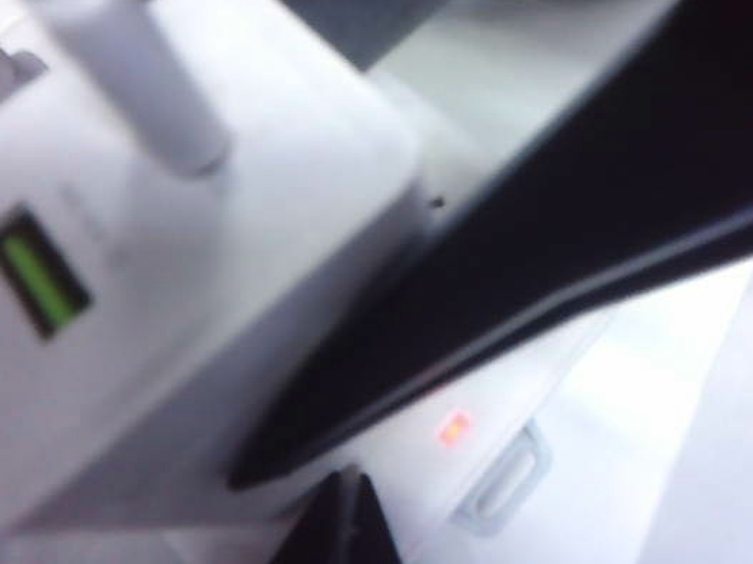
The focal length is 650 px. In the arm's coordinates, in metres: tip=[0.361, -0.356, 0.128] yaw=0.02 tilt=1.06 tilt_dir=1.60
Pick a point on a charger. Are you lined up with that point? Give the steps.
Charger: at (159, 280)
Where the gripper would land if lowered straight down: (348, 482)
Gap right in the image ≈ -0.012 m
Gap up in the image ≈ 0.007 m
Image right, in the arm's axes = (cos(yaw), sin(yaw)) = (cos(0.02), sin(0.02)) = (1.000, 0.020)
Image up, in the arm's axes = (-sin(yaw), cos(yaw)) = (-0.020, 1.000)
Move = gap right * image right + gap up * image up = -0.012 * (1.000, 0.020) + 0.007 * (-0.020, 1.000) = (-0.012, 0.007) m
Target = tip + move = (0.361, -0.356) + (-0.012, 0.007) = (0.349, -0.349) m
Length of the move = sqrt((-0.012)^2 + 0.007^2) = 0.014 m
Lined up (within 0.02 m)? 0.014 < 0.02, so yes
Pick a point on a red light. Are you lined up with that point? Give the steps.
Red light: at (453, 427)
Where the gripper would land if lowered straight down: (348, 482)
Gap right in the image ≈ 0.017 m
Gap up in the image ≈ 0.016 m
Image right, in the arm's axes = (cos(yaw), sin(yaw)) = (cos(0.02), sin(0.02)) = (1.000, 0.020)
Image up, in the arm's axes = (-sin(yaw), cos(yaw)) = (-0.020, 1.000)
Move = gap right * image right + gap up * image up = 0.017 * (1.000, 0.020) + 0.016 * (-0.020, 1.000) = (0.017, 0.016) m
Target = tip + move = (0.361, -0.356) + (0.017, 0.016) = (0.378, -0.340) m
Length of the move = sqrt(0.017^2 + 0.016^2) = 0.023 m
Lined up (within 0.02 m)? 0.023 >= 0.02, so no
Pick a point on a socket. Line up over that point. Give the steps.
Socket: at (506, 481)
Where the gripper would land if lowered straight down: (348, 482)
Gap right in the image ≈ 0.028 m
Gap up in the image ≈ 0.008 m
Image right, in the arm's axes = (cos(yaw), sin(yaw)) = (cos(0.02), sin(0.02)) = (1.000, 0.020)
Image up, in the arm's axes = (-sin(yaw), cos(yaw)) = (-0.020, 1.000)
Move = gap right * image right + gap up * image up = 0.028 * (1.000, 0.020) + 0.008 * (-0.020, 1.000) = (0.028, 0.009) m
Target = tip + move = (0.361, -0.356) + (0.028, 0.009) = (0.389, -0.347) m
Length of the move = sqrt(0.028^2 + 0.009^2) = 0.029 m
Already lined up (within 0.02 m)? 0.029 >= 0.02, so no
